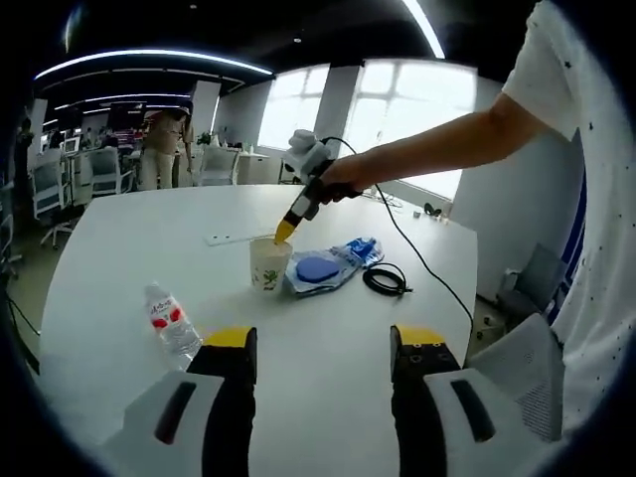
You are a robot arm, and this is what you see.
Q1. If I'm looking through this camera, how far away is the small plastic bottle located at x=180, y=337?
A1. Around 17.2 cm.

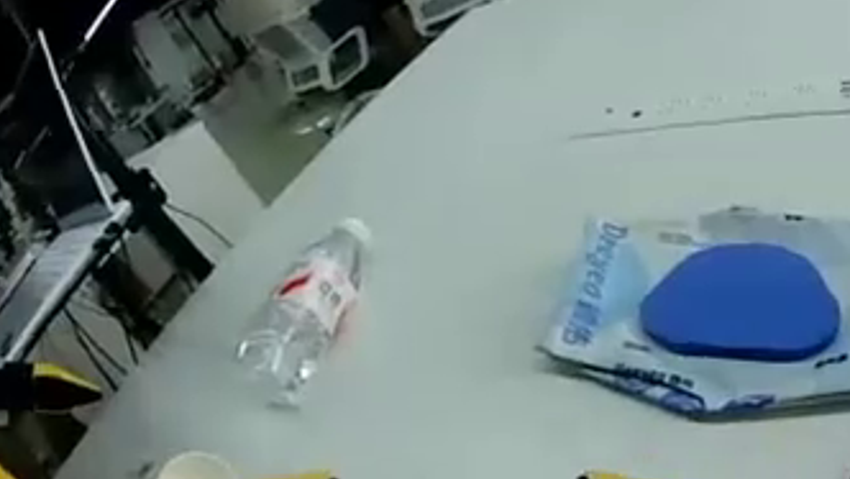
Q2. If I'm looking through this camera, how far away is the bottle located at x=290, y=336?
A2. Around 38.4 cm.

